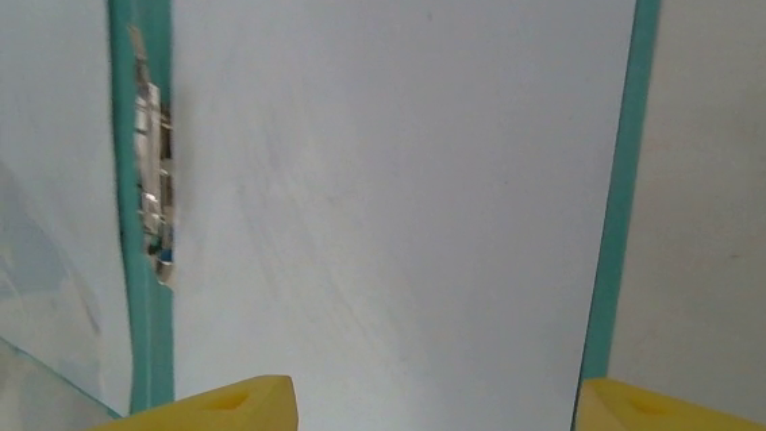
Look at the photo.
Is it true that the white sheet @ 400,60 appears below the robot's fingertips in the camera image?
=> no
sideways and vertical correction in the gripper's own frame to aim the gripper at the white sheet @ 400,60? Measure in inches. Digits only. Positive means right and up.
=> -0.5, 1.4
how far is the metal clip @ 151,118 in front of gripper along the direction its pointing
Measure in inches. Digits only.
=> 6.5
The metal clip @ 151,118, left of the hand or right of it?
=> left
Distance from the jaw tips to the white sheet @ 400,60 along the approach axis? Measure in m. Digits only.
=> 0.123
